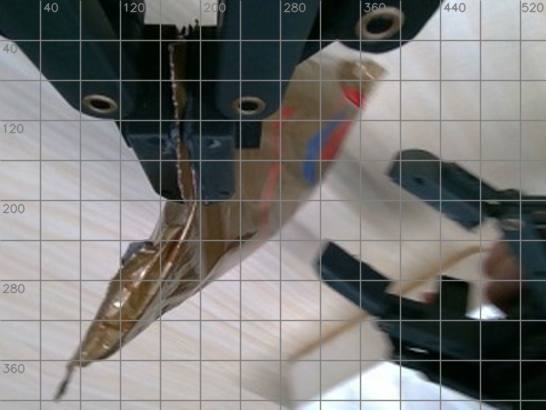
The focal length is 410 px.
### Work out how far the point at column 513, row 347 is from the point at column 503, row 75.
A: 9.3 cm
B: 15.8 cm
B: 15.8 cm

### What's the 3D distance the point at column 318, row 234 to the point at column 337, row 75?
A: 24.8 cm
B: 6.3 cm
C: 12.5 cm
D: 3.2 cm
C: 12.5 cm

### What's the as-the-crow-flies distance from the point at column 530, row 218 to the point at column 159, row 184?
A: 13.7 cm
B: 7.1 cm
A: 13.7 cm

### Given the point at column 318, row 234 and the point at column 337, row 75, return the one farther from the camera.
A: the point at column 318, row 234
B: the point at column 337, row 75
A: the point at column 318, row 234

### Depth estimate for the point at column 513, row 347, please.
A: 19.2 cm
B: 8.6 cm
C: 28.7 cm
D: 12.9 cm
A: 19.2 cm

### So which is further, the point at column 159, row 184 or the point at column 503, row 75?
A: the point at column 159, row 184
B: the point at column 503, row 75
B: the point at column 503, row 75

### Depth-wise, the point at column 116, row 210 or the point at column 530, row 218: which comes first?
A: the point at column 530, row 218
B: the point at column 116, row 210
A: the point at column 530, row 218

